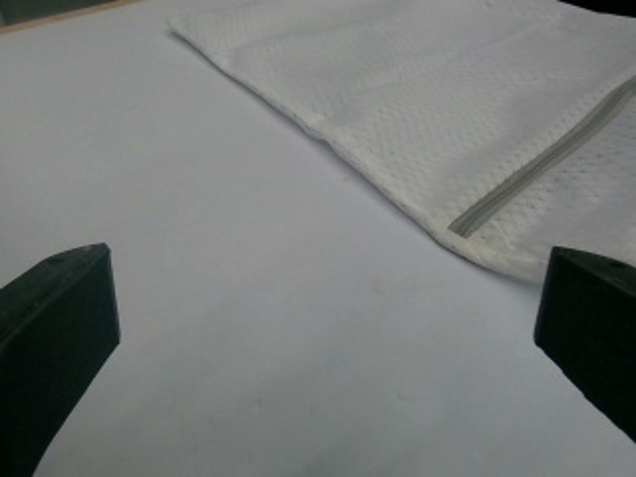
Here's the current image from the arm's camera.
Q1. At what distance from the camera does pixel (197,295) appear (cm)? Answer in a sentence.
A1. The camera is 18.3 centimetres from pixel (197,295).

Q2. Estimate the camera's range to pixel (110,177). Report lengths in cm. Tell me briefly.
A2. Approximately 23.1 centimetres.

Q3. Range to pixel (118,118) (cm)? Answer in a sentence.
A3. It's 27.1 centimetres away.

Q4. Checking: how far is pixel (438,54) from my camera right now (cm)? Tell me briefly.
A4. Roughly 34.6 centimetres.

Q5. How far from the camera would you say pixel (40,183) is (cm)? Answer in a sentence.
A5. The depth is 22.4 centimetres.

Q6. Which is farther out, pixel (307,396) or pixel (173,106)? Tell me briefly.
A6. pixel (173,106)

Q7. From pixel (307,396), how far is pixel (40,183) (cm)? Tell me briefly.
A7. Roughly 18.5 centimetres in a straight line.

